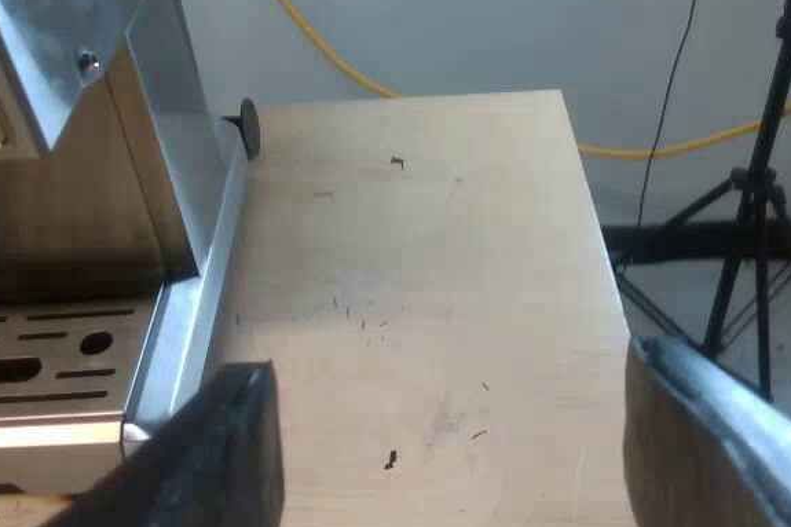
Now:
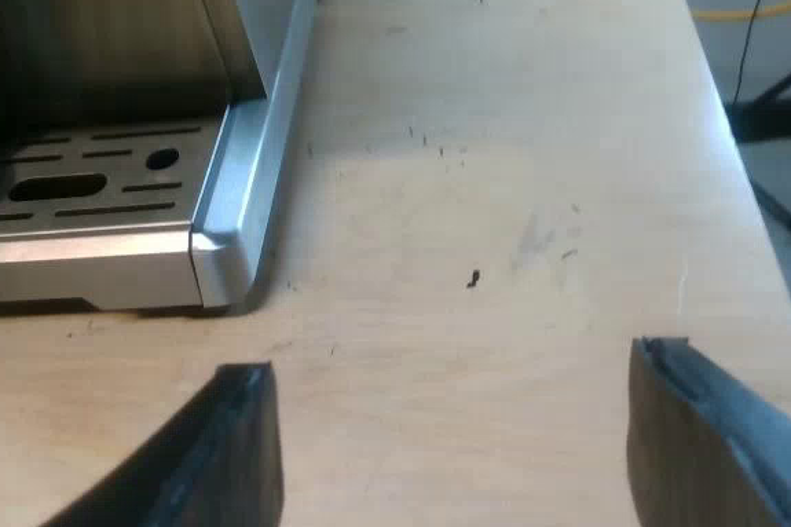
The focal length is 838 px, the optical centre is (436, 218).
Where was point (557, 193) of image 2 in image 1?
[469, 370]
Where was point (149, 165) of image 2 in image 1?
[83, 349]
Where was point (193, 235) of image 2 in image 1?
[125, 426]
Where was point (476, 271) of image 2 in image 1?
[393, 452]
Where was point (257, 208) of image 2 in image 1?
[187, 390]
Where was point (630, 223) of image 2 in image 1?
[535, 402]
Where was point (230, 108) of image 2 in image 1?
[163, 288]
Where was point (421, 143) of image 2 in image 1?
[345, 315]
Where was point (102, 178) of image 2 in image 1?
[37, 362]
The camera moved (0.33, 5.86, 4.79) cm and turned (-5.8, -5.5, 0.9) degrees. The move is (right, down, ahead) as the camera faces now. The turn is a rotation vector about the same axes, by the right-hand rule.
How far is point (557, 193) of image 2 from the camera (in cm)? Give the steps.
Same point in image 1: (469, 370)
Lens distortion: small
With the camera's turn undone = (469, 370) rotated by (5.8, 5.5, -0.9) degrees = (551, 283)
Shift in y = 283 - 193 = 90 px
Pixels from centre = 283 - 218 = 65 px
Depth = (focal length × move down - pixels from centre × move ahead) / shift = (838 × 5.86 - 65 × 4.79) / 90 = (4910.68 - 311.35) / 90 = 4599.33 / 90 = 51.1 cm
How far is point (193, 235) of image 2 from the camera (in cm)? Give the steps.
Same point in image 1: (125, 426)
Lens distortion: small
With the camera's turn undone = (125, 426) rotated by (5.8, 5.5, -0.9) degrees = (221, 337)
Shift in y = 337 - 235 = 102 px
Pixels from centre = 337 - 218 = 119 px
Depth = (focal length × move down - pixels from centre × move ahead) / shift = (838 × 5.86 - 119 × 4.79) / 102 = (4910.68 - 570.01) / 102 = 4340.67 / 102 = 42.6 cm
